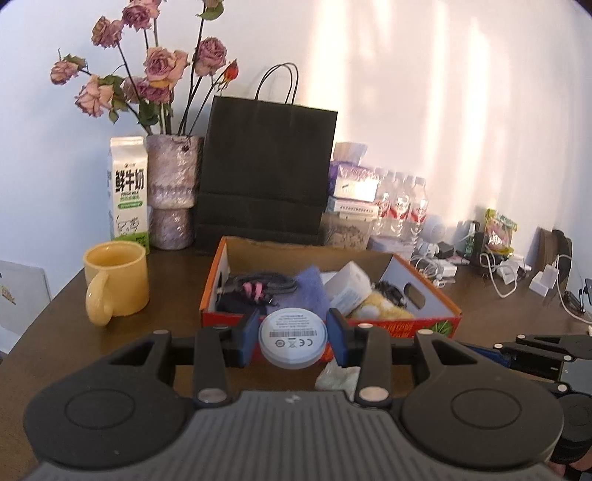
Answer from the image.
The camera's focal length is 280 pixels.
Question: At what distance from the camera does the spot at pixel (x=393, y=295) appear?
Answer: 40.3 centimetres.

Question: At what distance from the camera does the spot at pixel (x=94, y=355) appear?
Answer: 24.2 centimetres.

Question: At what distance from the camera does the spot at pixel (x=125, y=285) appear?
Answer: 30.9 centimetres.

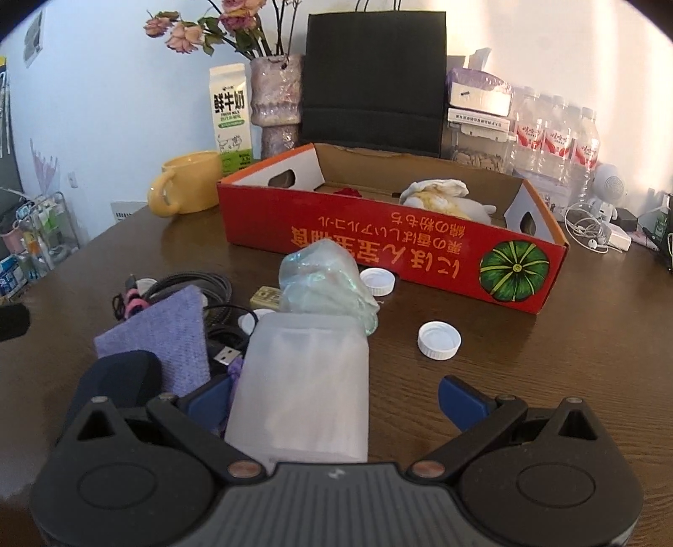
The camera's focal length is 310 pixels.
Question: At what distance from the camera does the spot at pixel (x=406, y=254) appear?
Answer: 25.6 centimetres.

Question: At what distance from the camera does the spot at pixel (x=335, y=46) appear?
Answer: 41.3 centimetres.

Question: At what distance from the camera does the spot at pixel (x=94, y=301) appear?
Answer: 25.4 centimetres.

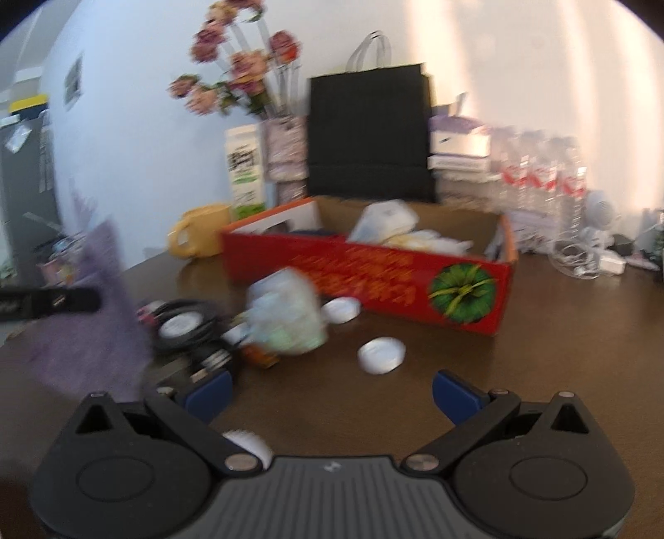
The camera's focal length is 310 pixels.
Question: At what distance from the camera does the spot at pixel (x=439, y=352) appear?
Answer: 24.3 centimetres.

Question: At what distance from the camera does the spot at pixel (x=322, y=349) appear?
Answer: 25.7 centimetres.

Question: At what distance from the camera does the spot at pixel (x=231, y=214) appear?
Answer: 50.7 centimetres.

